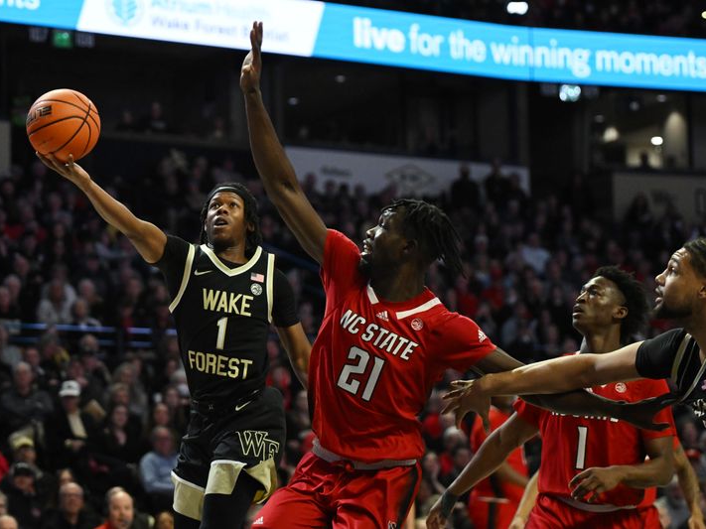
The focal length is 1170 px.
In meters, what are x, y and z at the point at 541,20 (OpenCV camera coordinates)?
(3.70, -4.79, 23.05)

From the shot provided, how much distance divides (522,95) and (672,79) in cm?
306

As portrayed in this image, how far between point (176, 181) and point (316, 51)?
3850 mm

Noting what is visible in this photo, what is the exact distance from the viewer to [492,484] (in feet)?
29.9

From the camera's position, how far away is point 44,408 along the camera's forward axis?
11.1 metres

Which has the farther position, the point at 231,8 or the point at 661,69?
the point at 661,69

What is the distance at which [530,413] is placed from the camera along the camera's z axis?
6.31 metres

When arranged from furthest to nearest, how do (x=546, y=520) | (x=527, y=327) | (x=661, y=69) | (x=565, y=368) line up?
(x=661, y=69)
(x=527, y=327)
(x=546, y=520)
(x=565, y=368)

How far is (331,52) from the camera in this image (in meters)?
20.1

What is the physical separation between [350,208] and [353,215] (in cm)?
25

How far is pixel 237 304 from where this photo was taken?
20.0 ft

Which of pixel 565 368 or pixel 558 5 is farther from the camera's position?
pixel 558 5

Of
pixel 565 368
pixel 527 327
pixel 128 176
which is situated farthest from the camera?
pixel 128 176

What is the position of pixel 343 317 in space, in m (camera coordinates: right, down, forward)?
(-0.05, 0.24, 5.34)

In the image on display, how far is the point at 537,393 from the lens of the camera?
5215mm

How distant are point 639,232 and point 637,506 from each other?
16.5 m

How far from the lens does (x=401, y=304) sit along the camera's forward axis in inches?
213

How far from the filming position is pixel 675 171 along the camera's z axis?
2514 centimetres

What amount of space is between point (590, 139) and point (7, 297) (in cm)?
1661

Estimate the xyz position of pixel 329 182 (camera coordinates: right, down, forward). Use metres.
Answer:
(-0.38, -1.32, 18.86)

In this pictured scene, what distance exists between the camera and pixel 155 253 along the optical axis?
19.6 feet

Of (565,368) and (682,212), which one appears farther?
(682,212)

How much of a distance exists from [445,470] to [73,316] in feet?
15.0
